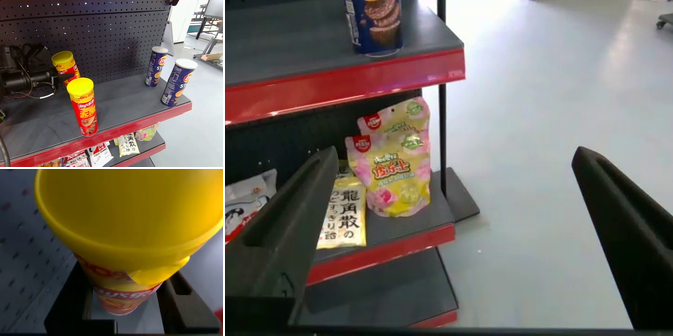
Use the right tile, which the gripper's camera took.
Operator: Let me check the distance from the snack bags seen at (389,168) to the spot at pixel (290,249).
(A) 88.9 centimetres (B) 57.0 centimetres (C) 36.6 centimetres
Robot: (B)
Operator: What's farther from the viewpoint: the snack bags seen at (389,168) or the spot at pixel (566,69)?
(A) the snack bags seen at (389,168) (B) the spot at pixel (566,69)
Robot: (B)
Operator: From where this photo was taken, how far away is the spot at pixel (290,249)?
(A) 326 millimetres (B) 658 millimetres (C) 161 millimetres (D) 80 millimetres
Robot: (D)
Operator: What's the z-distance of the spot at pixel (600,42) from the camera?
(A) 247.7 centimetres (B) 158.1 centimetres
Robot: (A)
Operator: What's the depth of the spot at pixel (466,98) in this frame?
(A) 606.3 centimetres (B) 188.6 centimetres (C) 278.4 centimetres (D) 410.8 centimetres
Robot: (B)
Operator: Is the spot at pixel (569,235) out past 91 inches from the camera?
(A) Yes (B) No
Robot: (B)
